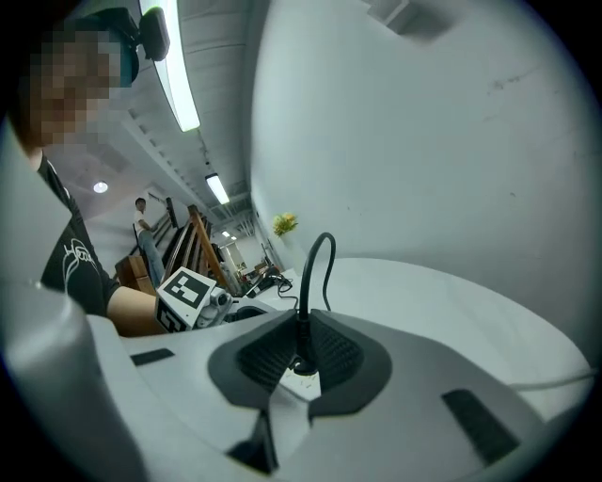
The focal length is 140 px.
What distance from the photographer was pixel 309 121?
512 millimetres

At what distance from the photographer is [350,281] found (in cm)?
44.2

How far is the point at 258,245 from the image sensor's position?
12.732 ft

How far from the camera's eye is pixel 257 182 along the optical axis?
1963mm

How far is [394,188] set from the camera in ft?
1.139

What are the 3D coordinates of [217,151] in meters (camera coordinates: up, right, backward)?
(1.369, -1.296, -1.773)

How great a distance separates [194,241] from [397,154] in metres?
2.808

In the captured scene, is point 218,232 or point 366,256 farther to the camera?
point 218,232

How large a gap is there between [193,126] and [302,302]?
1.681 meters

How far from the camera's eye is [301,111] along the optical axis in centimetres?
51.9

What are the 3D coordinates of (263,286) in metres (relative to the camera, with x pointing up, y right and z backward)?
(-0.255, -0.212, -0.745)

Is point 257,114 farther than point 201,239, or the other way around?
point 201,239

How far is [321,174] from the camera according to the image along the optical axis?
2.039 feet

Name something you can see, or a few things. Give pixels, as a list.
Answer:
- black plug (302, 354)

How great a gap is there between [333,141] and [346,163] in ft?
0.337

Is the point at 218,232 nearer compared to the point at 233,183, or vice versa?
the point at 233,183

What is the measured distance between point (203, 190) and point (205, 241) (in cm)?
110.0

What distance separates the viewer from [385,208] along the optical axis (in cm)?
40.3
